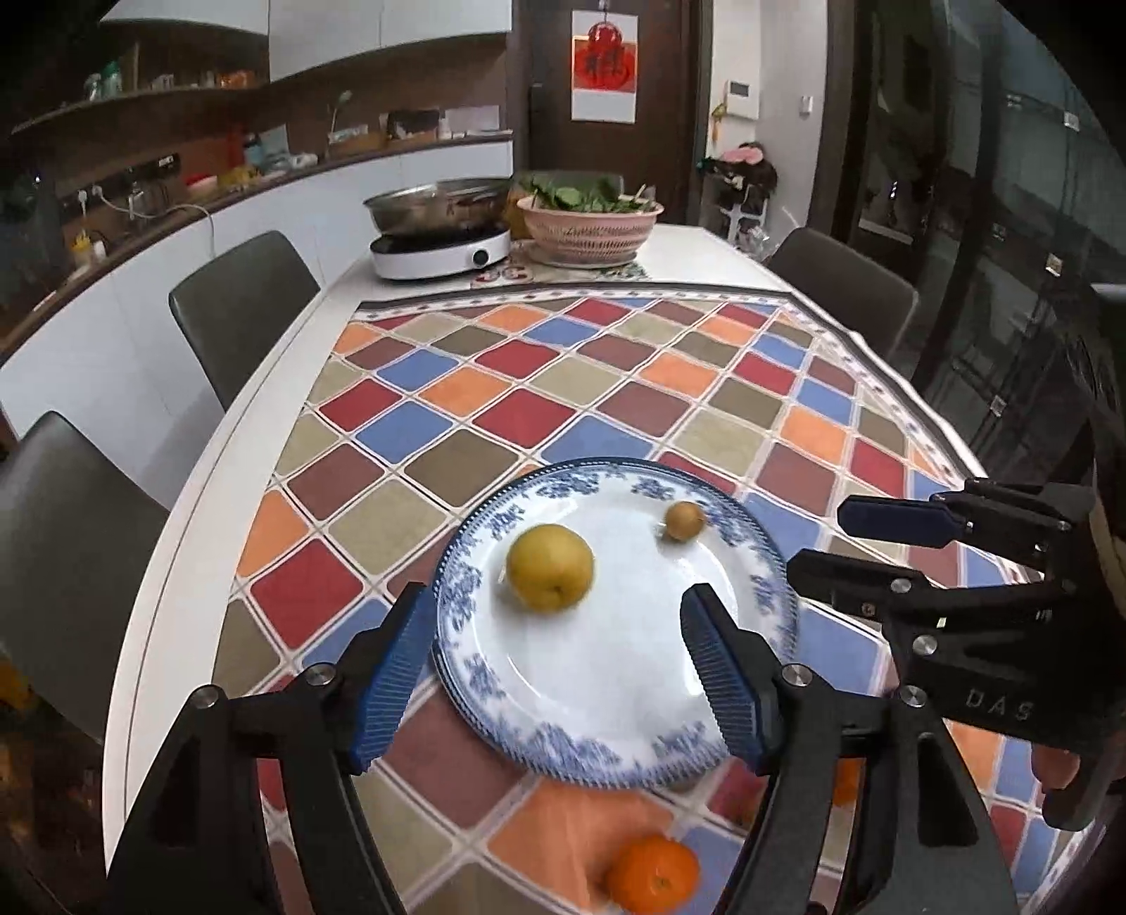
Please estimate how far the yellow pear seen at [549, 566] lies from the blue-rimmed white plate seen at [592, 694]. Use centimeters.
7.2

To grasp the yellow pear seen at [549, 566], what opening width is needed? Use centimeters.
4.6

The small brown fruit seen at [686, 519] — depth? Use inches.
10.3

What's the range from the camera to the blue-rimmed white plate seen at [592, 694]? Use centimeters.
20.5

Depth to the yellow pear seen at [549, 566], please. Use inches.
8.6

